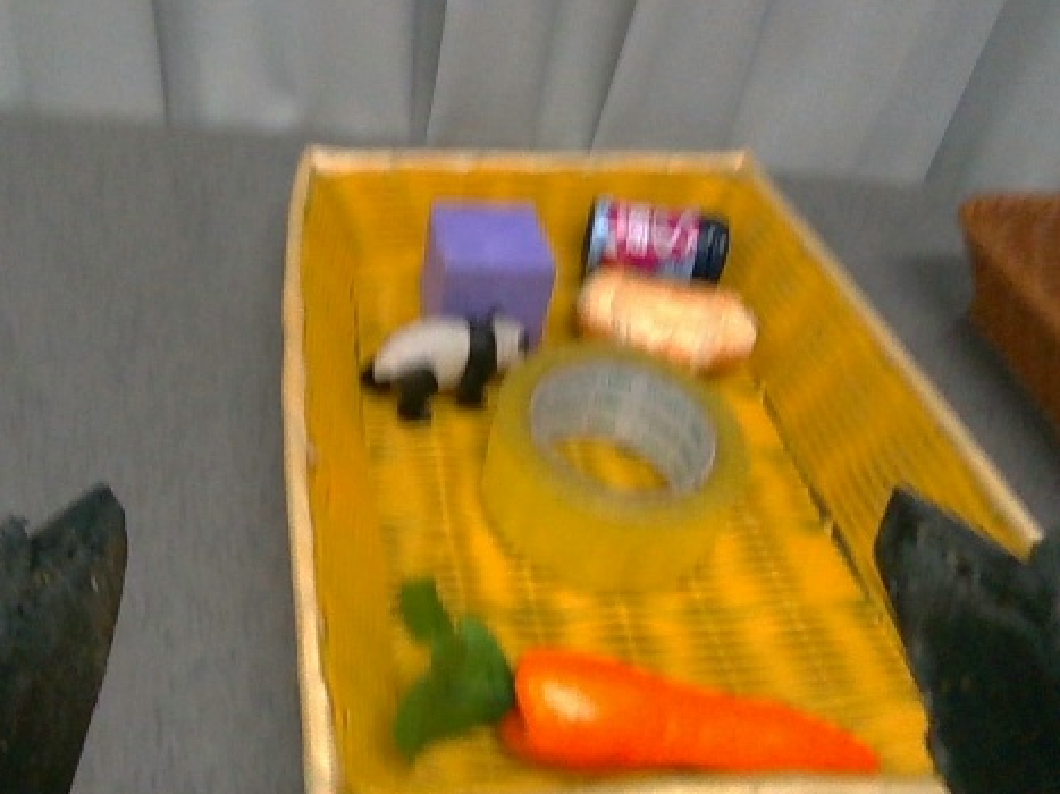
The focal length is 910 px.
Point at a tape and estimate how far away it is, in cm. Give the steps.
Pixel: (602, 536)
Opposite edges: (490, 428), (733, 509)
Size in the image = √((733 - 490)² + (509 - 428)²) = 256 px
True size ≈ 10.7 cm
Depth = focal length × true size / size in the image = 910 × 10.7 / 256 = 38.0 cm
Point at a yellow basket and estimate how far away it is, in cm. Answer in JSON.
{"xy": [779, 615], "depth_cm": 39.6}
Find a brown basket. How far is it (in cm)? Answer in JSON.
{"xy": [1052, 257], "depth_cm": 57.9}
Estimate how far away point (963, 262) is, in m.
0.637
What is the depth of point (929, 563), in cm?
8.9
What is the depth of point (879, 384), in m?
0.435
